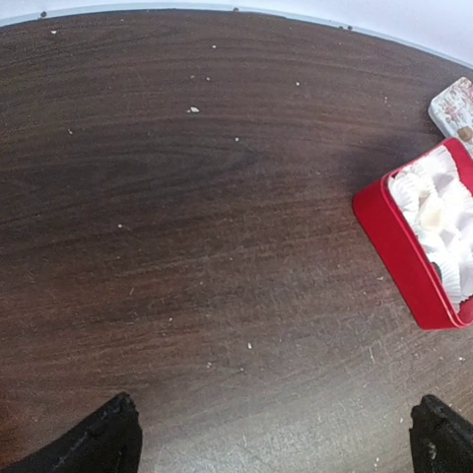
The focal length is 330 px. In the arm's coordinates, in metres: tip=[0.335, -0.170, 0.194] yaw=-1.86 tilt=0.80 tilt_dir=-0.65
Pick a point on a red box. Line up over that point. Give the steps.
Red box: at (383, 222)
Spot straight below the gripper: (198, 371)
Gap right in the picture ≈ 0.166 m
Gap up in the picture ≈ 0.142 m
Picture right, in the arm's axes = (cos(yaw), sin(yaw)) = (cos(-1.86), sin(-1.86)) = (-0.285, -0.958)
Picture up, in the arm's axes = (-sin(yaw), cos(yaw)) = (0.958, -0.285)
Move = gap right × picture right + gap up × picture up = 0.166 × (-0.285, -0.958) + 0.142 × (0.958, -0.285) = (0.089, -0.199) m
Goal = tip + move = (0.335, -0.170) + (0.089, -0.199) = (0.424, -0.369) m
Length of the move = √(0.089² + (-0.199)²) = 0.218 m
Lined up before the move (within 0.02 m)? 0.218 ≥ 0.02, so no
